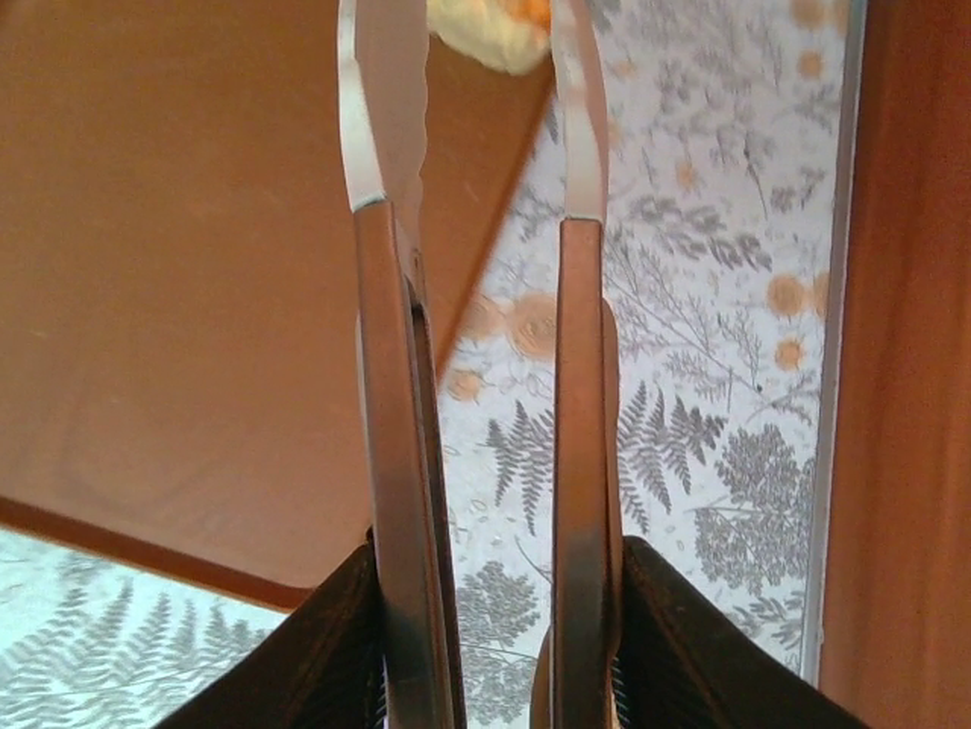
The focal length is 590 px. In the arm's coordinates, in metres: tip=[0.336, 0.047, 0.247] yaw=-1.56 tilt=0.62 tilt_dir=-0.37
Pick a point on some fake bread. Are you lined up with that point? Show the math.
Fake bread: at (504, 34)
Going straight down, the gripper lands at: (500, 568)
Gap right in the picture ≈ 0.056 m
Gap up in the picture ≈ 0.230 m
Picture right, in the arm's axes = (cos(yaw), sin(yaw)) = (cos(-1.56), sin(-1.56)) = (0.011, -1.000)
Picture up, in the arm's axes = (-sin(yaw), cos(yaw)) = (1.000, 0.011)
Move = gap right * picture right + gap up * picture up = 0.056 * (0.011, -1.000) + 0.230 * (1.000, 0.011) = (0.231, -0.053) m
New position = tip + move = (0.336, 0.047) + (0.231, -0.053) = (0.567, -0.006) m
Distance to move = sqrt(0.231^2 + (-0.053)^2) = 0.237 m
Lined up (within 0.02 m)? 0.237 >= 0.02, so no
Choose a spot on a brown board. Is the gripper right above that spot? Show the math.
Brown board: at (184, 441)
Going straight down, the gripper lands at: (500, 568)
Gap right in the picture ≈ -0.100 m
Gap up in the picture ≈ 0.018 m
Picture right, in the arm's axes = (cos(yaw), sin(yaw)) = (cos(-1.56), sin(-1.56)) = (0.011, -1.000)
Picture up, in the arm's axes = (-sin(yaw), cos(yaw)) = (1.000, 0.011)
Move = gap right * picture right + gap up * picture up = -0.100 * (0.011, -1.000) + 0.018 * (1.000, 0.011) = (0.017, 0.100) m
New position = tip + move = (0.336, 0.047) + (0.017, 0.100) = (0.353, 0.147) m
Distance to move = sqrt(0.017^2 + 0.100^2) = 0.101 m
Lined up (within 0.02 m)? 0.101 >= 0.02, so no
